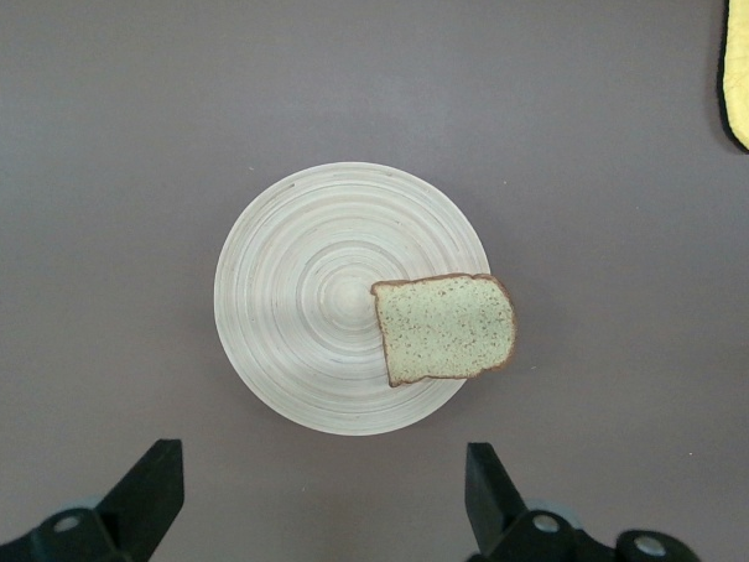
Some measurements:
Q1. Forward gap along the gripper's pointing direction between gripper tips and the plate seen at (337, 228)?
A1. Projected onto the approach axis, the distance from the fingertips to the plate seen at (337, 228) comes to 37.3 cm.

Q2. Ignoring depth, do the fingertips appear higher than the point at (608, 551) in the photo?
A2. Yes.

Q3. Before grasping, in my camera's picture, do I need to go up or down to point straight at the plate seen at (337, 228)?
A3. In the camera picture, the vertical way to aim at the plate seen at (337, 228) is up.

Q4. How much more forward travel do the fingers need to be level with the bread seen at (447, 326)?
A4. Moving straight along its axis, the tool tip reaches the level of the bread seen at (447, 326) after 33.8 cm.

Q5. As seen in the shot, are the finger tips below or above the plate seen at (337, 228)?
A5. The finger tips appear below the plate seen at (337, 228) in the shot.

